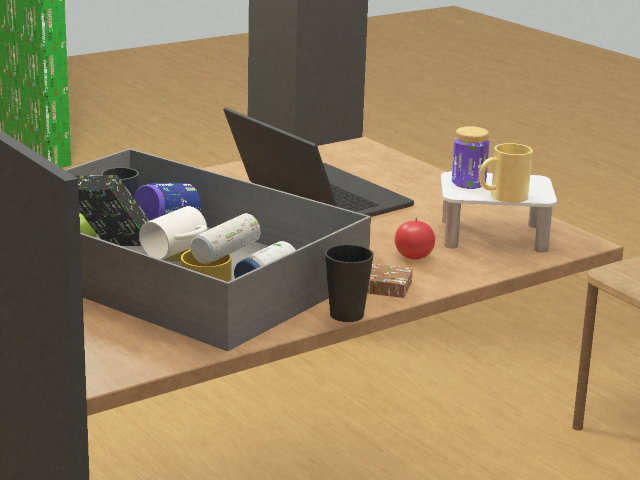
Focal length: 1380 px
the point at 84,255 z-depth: 7.8 ft.
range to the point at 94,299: 7.9 ft.
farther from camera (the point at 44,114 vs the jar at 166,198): The point at 44,114.
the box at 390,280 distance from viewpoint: 8.1 ft.
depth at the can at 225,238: 7.8 ft.
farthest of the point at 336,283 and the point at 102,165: The point at 102,165.
